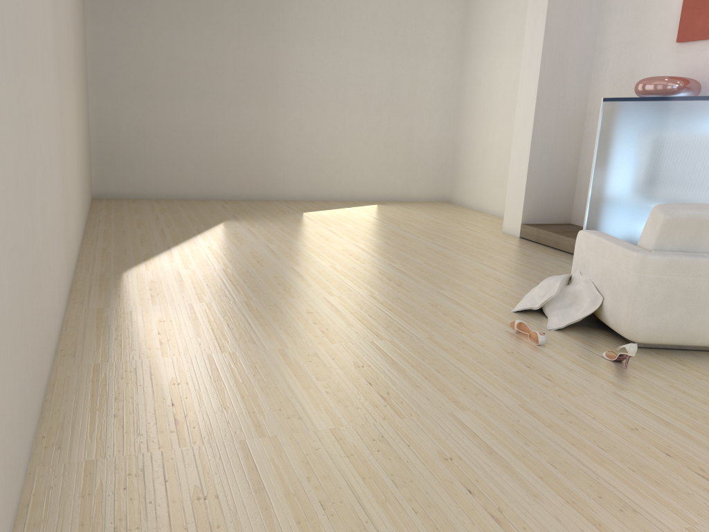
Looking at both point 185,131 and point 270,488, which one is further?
point 185,131

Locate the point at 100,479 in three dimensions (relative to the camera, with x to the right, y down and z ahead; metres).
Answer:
(-0.84, 0.71, 2.04)

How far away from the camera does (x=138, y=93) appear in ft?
26.6

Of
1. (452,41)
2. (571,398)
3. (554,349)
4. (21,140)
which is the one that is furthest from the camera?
(452,41)

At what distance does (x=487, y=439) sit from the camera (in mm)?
2450

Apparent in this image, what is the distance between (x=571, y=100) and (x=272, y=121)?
4084mm

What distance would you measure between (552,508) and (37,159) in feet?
7.92

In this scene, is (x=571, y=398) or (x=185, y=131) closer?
(x=571, y=398)

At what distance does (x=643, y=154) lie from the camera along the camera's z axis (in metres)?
5.45

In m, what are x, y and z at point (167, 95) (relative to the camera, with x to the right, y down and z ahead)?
(-2.50, -2.28, 8.23)

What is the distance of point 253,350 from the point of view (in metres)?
3.24

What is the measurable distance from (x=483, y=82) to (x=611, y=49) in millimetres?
2531

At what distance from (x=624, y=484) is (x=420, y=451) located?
0.73m

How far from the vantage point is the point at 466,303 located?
14.2 feet

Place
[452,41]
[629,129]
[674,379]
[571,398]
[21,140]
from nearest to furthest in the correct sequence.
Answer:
1. [21,140]
2. [571,398]
3. [674,379]
4. [629,129]
5. [452,41]

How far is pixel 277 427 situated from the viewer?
245 centimetres

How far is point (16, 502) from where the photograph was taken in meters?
1.84

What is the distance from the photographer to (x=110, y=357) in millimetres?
3031

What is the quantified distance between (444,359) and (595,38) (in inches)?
205

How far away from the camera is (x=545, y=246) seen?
6689mm

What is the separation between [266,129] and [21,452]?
24.0 feet

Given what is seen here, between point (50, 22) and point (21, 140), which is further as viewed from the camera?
point (50, 22)

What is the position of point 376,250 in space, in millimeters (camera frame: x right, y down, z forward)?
(211, -151, 5947)
